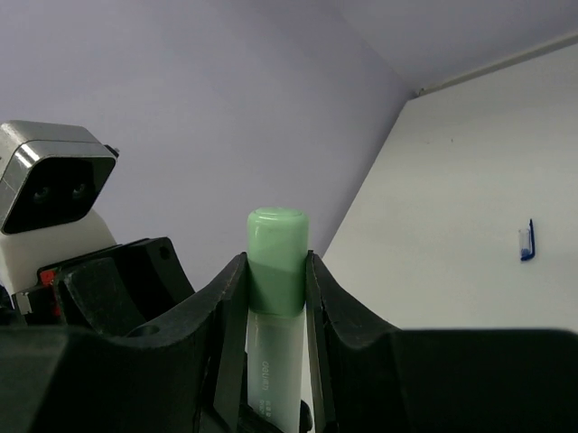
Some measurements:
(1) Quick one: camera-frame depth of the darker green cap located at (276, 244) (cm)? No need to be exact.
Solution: 13cm
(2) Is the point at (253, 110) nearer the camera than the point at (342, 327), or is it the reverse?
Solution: the point at (342, 327)
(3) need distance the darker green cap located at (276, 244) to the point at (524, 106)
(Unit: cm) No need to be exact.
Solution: 49cm
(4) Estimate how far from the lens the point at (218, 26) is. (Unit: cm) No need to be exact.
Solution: 61cm
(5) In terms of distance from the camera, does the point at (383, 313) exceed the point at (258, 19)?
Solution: no
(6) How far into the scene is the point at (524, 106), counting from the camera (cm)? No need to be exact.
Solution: 47cm
